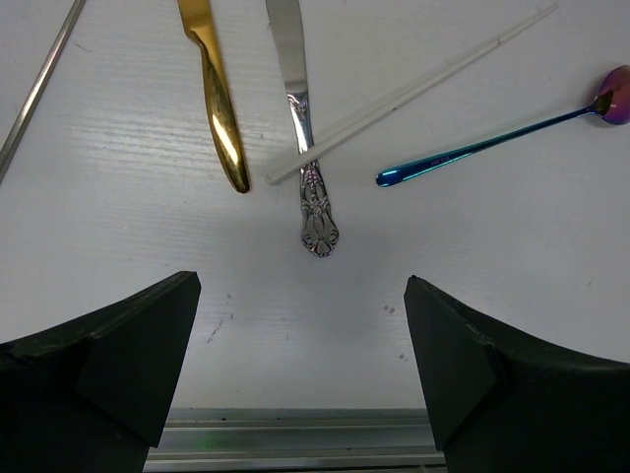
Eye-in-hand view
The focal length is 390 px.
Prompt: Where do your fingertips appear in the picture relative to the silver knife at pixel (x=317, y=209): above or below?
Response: Below.

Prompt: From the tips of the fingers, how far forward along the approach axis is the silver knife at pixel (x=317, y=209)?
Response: About 105 millimetres.

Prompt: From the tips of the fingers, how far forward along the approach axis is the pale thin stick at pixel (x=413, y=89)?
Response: About 164 millimetres.

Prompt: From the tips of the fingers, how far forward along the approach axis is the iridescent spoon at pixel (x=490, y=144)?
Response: About 146 millimetres.

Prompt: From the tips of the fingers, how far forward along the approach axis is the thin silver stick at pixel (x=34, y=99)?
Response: About 134 millimetres.

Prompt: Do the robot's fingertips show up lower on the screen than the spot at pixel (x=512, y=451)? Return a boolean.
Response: False.

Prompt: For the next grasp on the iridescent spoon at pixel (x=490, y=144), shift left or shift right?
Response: Right.

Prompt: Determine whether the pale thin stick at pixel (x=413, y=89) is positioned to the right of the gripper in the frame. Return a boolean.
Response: True

